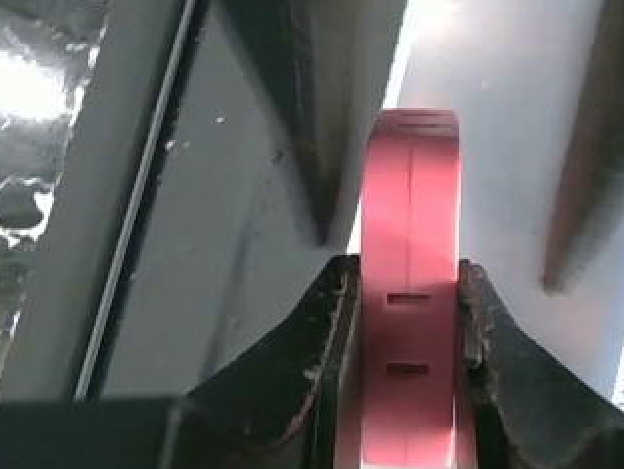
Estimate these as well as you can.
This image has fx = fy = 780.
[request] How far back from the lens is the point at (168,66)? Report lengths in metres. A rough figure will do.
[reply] About 0.37 metres
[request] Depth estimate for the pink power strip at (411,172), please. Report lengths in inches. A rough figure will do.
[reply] About 5 inches
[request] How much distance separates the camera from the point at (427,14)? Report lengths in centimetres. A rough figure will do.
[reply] About 46 centimetres
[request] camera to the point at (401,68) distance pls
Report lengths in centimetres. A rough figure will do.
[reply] About 45 centimetres
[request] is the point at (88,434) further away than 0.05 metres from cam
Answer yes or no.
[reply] No
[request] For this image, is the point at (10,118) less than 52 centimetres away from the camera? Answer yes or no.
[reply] Yes
